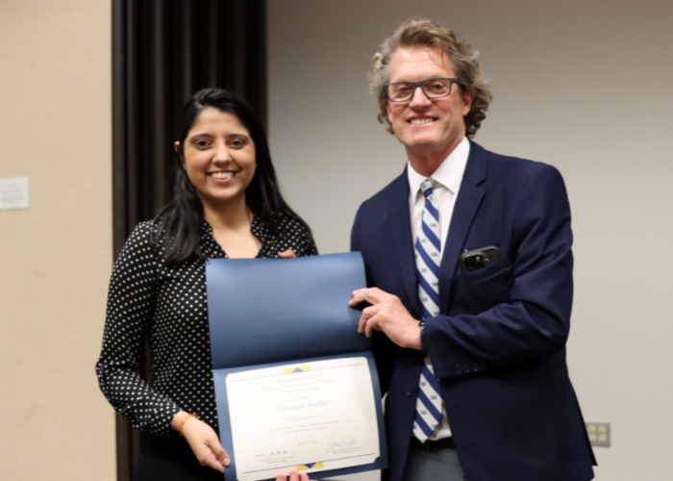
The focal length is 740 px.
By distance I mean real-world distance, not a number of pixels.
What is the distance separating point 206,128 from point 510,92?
2081 millimetres

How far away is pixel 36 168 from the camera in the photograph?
3.12 metres

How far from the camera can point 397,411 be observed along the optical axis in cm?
162

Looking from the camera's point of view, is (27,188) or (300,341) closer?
(300,341)

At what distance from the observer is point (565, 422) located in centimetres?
154

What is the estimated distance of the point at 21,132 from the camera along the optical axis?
3.14m

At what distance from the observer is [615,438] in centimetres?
329

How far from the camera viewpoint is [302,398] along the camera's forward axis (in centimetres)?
160

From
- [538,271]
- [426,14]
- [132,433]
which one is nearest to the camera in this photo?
[538,271]

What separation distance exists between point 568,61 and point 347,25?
3.72 feet

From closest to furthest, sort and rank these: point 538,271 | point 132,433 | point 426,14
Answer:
point 538,271 < point 132,433 < point 426,14

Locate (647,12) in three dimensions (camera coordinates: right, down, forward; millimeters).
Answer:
(1362, -1000, 3223)

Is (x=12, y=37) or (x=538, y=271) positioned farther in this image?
(x=12, y=37)

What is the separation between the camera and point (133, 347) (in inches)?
67.7

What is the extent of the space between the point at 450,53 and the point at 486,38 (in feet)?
6.46

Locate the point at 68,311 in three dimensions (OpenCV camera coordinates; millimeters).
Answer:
(-1114, 294, 3061)

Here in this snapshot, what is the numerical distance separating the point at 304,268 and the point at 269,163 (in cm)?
38

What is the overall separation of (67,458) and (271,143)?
1.86m

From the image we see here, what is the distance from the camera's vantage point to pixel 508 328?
57.4 inches

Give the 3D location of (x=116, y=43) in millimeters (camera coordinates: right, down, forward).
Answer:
(-891, -798, 2984)

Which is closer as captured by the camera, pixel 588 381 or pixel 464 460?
pixel 464 460

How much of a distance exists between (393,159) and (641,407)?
1629 mm

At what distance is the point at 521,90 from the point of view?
3.46 meters
